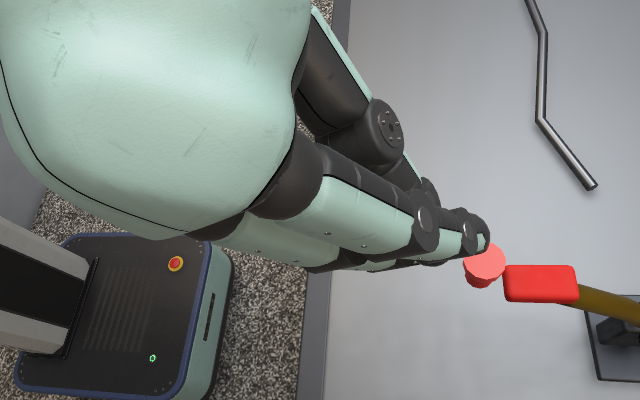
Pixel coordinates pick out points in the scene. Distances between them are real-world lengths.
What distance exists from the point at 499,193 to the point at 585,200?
0.112 m

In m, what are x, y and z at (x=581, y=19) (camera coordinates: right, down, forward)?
(0.453, -0.313, 0.744)

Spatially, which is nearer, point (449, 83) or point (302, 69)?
point (302, 69)

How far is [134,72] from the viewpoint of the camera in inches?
3.20

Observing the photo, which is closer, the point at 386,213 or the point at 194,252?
the point at 386,213

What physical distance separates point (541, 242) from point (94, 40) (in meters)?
0.615

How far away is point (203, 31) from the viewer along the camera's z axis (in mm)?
88

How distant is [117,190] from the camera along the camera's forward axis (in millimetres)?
87

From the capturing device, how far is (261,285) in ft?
4.856

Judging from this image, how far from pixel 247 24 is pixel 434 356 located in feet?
1.754

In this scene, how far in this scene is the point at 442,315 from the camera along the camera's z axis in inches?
22.28

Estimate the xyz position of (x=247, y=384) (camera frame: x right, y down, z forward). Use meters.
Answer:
(-0.226, 0.575, 1.337)

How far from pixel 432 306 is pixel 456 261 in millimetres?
72

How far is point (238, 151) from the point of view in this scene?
90 millimetres

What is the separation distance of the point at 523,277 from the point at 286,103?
0.323 meters

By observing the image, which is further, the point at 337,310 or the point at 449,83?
the point at 449,83

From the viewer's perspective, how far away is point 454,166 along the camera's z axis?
663 mm

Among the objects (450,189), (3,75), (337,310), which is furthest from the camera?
(450,189)

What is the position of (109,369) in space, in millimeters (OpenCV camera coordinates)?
(-578, 466, 1179)

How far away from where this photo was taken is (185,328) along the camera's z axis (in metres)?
1.188

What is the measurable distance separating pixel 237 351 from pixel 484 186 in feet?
3.428

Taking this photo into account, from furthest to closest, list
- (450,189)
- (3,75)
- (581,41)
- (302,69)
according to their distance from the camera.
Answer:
(581,41), (450,189), (302,69), (3,75)

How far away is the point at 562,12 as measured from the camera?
0.760 meters
